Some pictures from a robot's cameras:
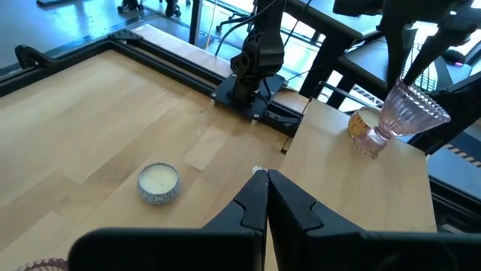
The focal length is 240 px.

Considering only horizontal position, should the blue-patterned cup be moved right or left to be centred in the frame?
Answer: right
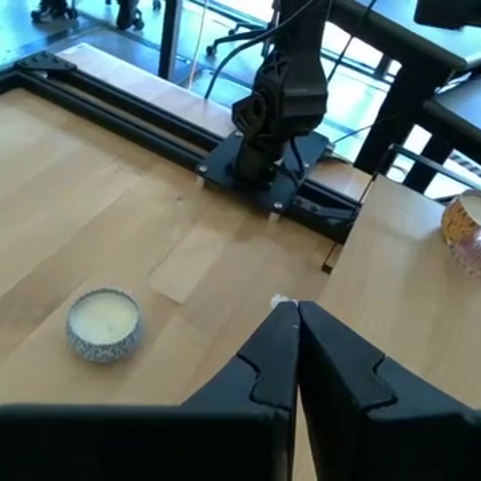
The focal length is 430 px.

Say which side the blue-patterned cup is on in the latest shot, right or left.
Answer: left
